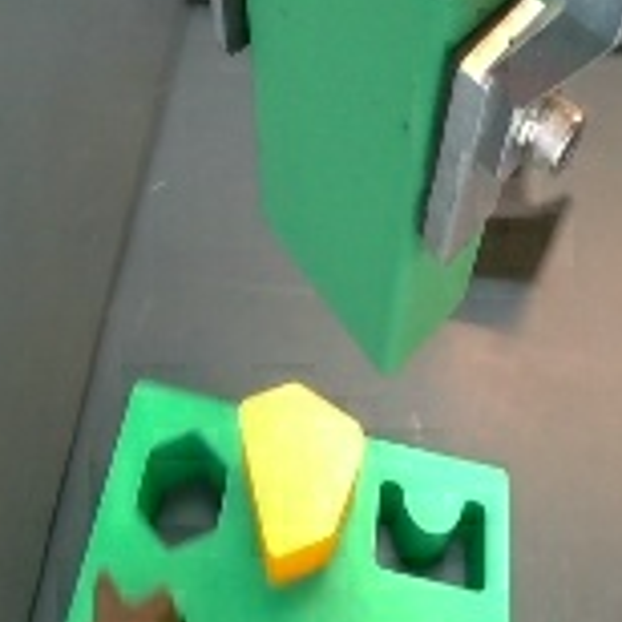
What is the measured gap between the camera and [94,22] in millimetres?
507

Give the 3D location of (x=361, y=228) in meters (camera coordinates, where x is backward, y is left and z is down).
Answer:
(-0.165, -0.013, -0.016)

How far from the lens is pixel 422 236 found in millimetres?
153

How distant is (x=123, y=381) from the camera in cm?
44.8

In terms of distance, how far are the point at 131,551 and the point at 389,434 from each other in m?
0.179

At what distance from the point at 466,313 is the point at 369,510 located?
16.6 cm

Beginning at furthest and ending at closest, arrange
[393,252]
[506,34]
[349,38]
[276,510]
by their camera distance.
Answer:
1. [276,510]
2. [393,252]
3. [349,38]
4. [506,34]

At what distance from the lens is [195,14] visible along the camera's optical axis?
0.613 metres

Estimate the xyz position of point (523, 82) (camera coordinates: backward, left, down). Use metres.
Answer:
(-0.107, -0.037, -0.030)

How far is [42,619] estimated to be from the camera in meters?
0.383

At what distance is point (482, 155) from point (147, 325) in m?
0.380

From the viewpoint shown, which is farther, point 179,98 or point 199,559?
point 179,98

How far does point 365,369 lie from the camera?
46.0 cm

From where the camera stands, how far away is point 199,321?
1.545 feet

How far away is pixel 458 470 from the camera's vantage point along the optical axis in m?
0.380

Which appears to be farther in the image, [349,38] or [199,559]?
[199,559]

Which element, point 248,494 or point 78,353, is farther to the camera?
point 78,353

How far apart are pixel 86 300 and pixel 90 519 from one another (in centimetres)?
11.5

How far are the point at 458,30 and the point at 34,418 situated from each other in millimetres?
365

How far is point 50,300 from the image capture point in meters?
0.427

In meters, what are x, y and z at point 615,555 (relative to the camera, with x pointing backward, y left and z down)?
(-0.414, -0.194, 0.116)

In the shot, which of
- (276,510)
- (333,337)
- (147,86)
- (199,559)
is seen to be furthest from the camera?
(147,86)

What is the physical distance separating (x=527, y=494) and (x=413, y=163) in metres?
0.337
